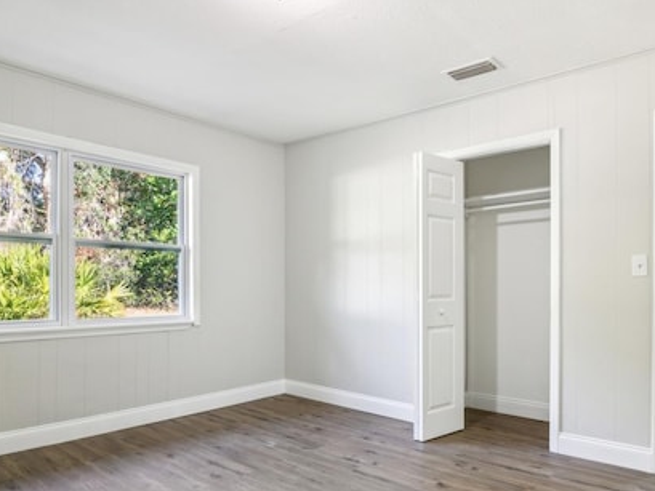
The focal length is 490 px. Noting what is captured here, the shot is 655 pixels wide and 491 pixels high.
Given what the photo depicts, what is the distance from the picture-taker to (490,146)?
3.89 metres

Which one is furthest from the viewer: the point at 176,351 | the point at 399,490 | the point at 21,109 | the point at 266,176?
the point at 266,176

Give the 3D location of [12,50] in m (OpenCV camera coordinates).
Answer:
(-2.06, -1.28, 3.61)

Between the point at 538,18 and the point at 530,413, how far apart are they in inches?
126

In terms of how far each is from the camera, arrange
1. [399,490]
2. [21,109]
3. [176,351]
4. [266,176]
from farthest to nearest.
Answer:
1. [266,176]
2. [176,351]
3. [21,109]
4. [399,490]

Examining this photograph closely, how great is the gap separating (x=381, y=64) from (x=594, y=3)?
1.39m

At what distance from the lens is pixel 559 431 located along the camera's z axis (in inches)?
130

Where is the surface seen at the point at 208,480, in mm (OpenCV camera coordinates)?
(-723, 1460, 3038)

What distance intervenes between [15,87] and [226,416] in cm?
307

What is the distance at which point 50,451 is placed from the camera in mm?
3668

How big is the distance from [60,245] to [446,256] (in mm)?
3032

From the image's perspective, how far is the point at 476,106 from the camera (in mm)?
4039

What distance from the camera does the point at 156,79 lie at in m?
3.99

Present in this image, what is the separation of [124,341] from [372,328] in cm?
218

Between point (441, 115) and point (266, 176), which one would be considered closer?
point (441, 115)

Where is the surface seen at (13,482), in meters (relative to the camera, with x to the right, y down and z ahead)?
(-1.90, 1.45, 3.11)

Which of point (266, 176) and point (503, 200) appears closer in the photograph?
point (503, 200)

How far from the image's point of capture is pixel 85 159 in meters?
4.30

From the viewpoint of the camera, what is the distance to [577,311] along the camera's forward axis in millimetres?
3329

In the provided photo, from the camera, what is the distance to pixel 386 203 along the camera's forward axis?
4.68 m

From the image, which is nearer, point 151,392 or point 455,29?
point 455,29

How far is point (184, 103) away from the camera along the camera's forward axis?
449 cm

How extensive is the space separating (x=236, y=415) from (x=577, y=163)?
3.58 meters
